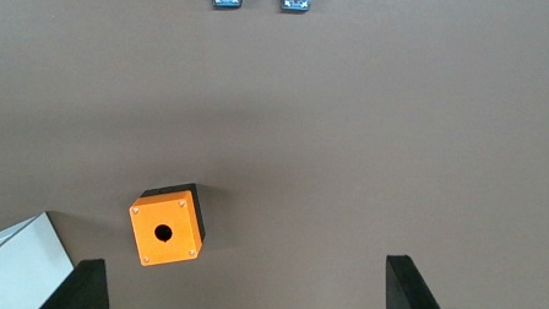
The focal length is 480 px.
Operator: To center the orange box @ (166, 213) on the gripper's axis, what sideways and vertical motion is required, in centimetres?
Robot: Shift 12.3 centimetres to the left and 13.7 centimetres down.
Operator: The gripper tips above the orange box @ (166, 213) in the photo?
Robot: No.
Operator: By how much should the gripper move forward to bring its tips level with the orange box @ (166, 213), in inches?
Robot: 16.0 inches more.
